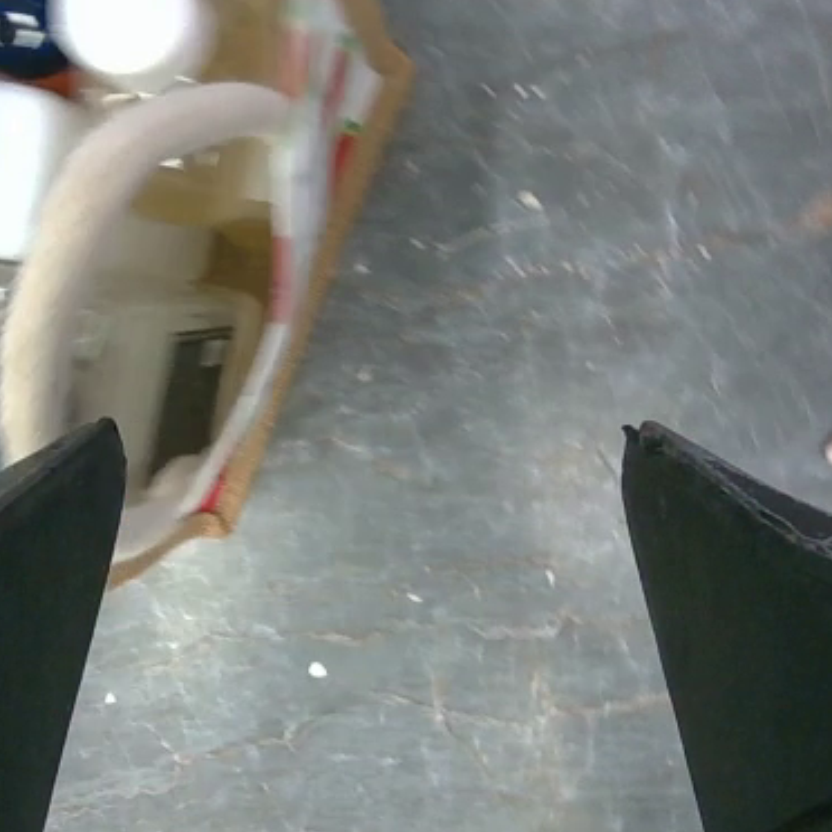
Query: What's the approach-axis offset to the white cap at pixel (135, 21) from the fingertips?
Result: roughly 102 millimetres
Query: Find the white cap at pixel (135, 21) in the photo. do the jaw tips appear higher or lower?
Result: lower
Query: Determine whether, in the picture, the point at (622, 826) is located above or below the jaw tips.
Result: below
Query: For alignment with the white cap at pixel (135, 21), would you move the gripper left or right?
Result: left
